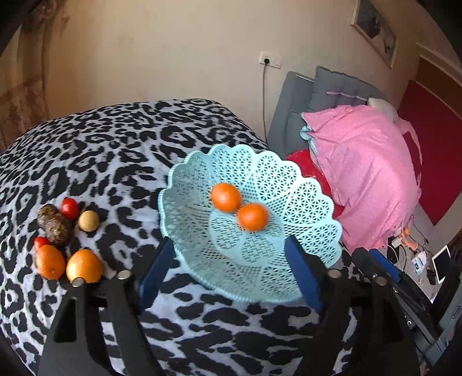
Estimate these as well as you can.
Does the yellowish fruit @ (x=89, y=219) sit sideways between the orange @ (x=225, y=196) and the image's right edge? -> no
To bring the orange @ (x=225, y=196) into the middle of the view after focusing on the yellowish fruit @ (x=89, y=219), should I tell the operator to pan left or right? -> right
